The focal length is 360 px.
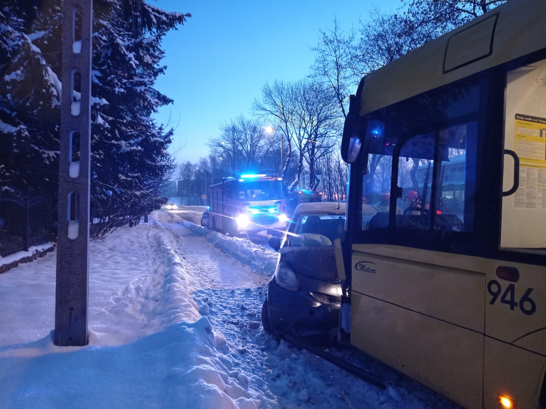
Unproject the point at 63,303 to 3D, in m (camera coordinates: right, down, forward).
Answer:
(-2.08, 0.99, 3.62)

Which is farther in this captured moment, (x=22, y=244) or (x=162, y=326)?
(x=22, y=244)

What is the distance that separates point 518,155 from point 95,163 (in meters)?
9.95

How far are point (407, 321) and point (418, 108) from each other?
177 centimetres

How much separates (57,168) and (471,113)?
345 inches

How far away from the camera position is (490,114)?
2.45 meters

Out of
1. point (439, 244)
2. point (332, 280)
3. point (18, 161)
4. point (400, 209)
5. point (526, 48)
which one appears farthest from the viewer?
point (18, 161)

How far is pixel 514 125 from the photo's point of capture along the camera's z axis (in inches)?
96.2

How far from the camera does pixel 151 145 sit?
471 inches

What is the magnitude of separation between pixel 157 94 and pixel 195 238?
755 centimetres

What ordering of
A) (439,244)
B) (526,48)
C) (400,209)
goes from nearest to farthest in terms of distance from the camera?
1. (526,48)
2. (439,244)
3. (400,209)

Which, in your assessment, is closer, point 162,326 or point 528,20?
point 528,20

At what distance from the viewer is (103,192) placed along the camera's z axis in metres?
10.9

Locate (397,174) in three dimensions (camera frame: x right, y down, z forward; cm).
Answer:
(114, -28, 335)

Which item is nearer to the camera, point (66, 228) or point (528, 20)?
point (528, 20)

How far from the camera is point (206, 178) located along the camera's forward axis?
67.8 metres

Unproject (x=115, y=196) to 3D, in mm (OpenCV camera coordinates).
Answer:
(-5103, -252, 11803)

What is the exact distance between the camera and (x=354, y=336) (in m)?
3.58

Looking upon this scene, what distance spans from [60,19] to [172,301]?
7.02 meters

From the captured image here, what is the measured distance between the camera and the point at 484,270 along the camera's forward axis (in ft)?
7.70

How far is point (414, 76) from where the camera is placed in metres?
3.13

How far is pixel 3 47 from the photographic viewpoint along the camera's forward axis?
272 inches

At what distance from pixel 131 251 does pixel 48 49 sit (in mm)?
6011
